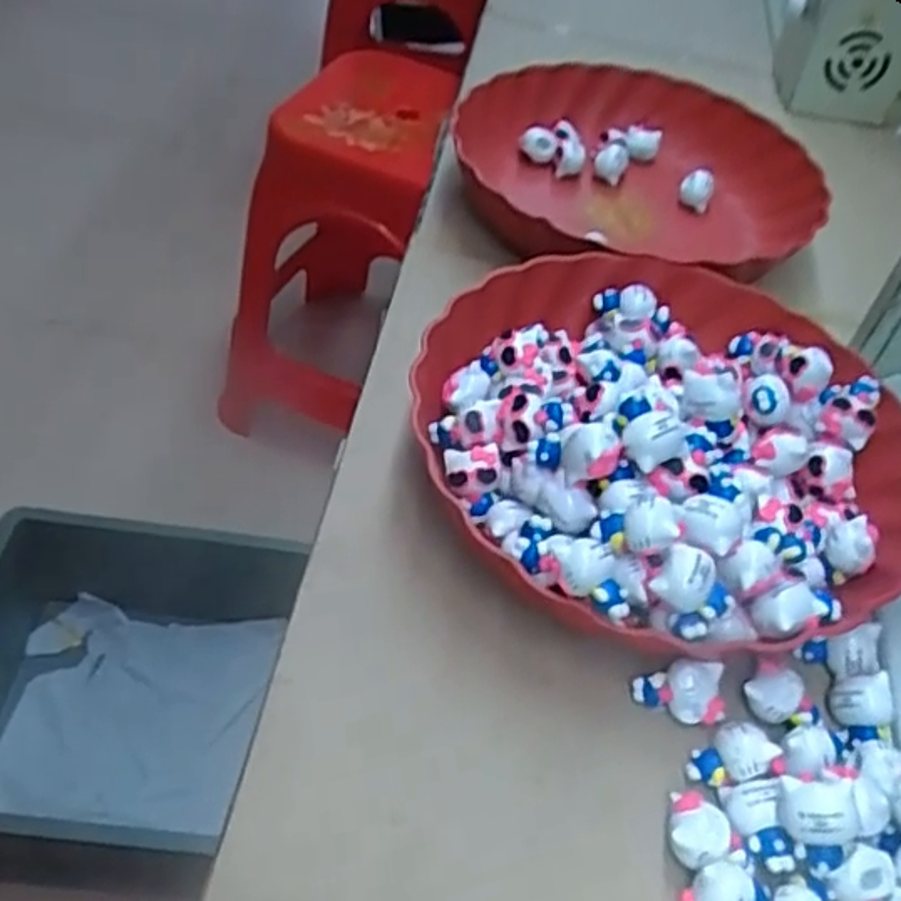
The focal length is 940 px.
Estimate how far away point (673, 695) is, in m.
0.374
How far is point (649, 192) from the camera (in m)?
0.604
